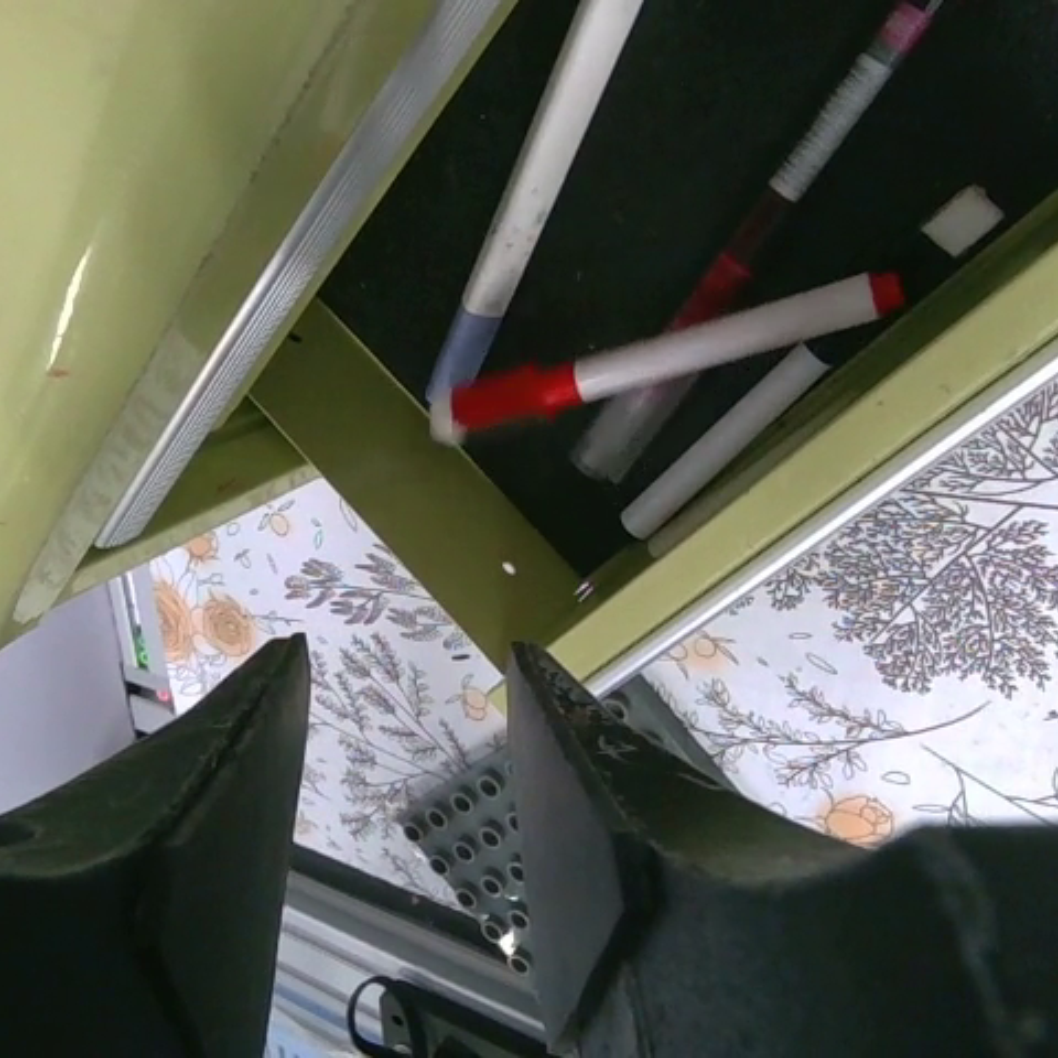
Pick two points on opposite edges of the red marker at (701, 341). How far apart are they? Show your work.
Physical size ~ 11.3 cm
Opposite edges: (431, 421), (898, 284)
Size in the image = sqrt((898 - 431)**2 + (421 - 284)**2) = 487 px
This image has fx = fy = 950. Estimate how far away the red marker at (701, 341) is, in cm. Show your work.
Depth = focal length * physical size / size in the image = 950 * 11.3 / 487 = 22.0 cm
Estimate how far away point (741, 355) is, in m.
0.216
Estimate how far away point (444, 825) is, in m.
0.354
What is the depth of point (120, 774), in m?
0.089
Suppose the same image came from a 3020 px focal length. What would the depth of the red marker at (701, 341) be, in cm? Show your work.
Depth = focal length * physical size / size in the image = 3020 * 11.3 / 487 = 70.1 cm
